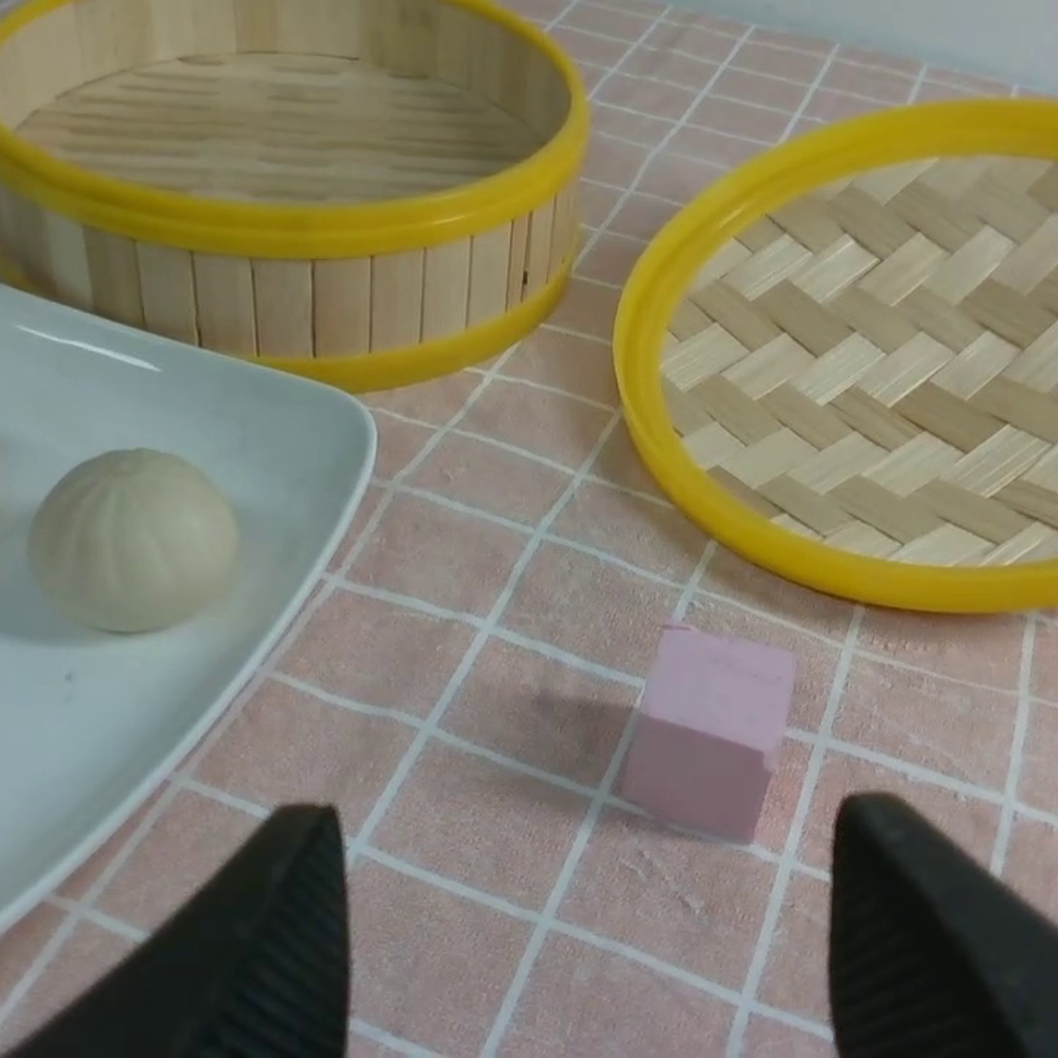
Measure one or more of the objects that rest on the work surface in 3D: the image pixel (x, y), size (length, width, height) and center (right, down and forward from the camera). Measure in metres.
- pink block: [713, 719]; [0.034, 0.033, 0.036]; [0.044, 0.053, 0.329] m

